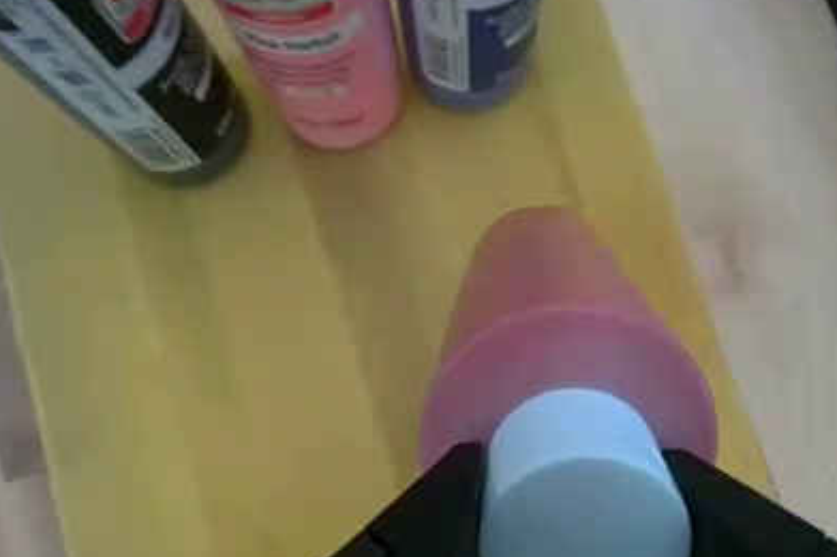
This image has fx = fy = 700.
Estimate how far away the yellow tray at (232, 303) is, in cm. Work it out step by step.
Actual span ~ 24.5 cm
Edge pixels: (22, 336), (662, 187)
Span in pixels = sqrt((662 - 22)**2 + (336 - 187)**2) = 657 px
Depth = focal length * actual span / span in pixels = 700 * 24.5 / 657 = 26.1 cm
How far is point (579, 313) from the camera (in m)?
0.105
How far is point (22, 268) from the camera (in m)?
0.255
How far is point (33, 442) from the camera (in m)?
0.247
